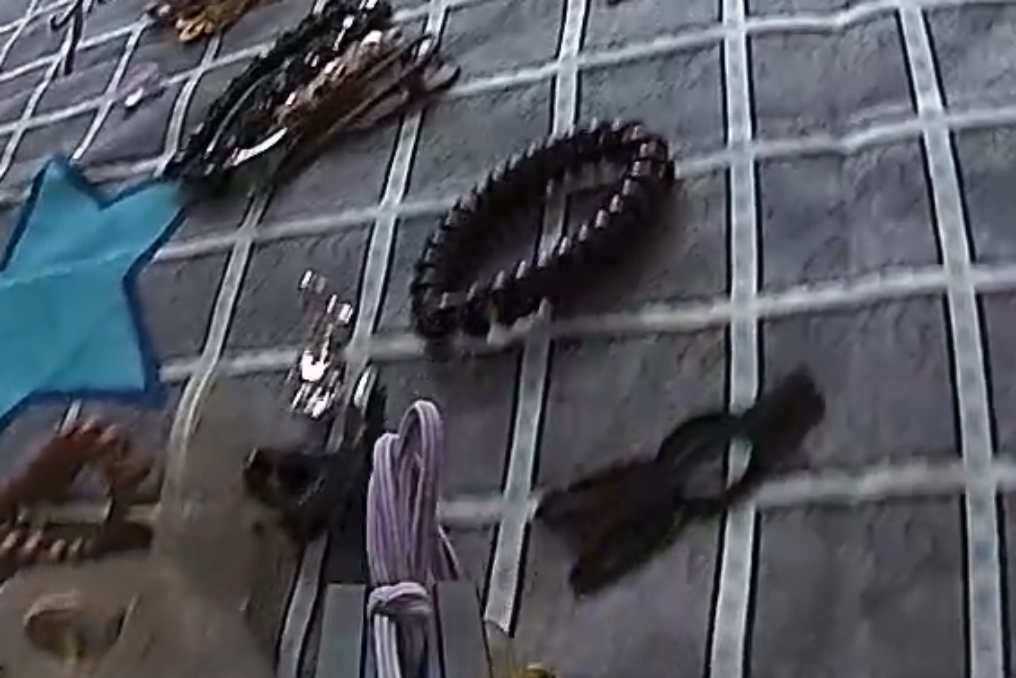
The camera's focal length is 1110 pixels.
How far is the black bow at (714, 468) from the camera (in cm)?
20.1
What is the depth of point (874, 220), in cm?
20.1
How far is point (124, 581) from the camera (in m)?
0.205
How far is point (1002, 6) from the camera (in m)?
0.213
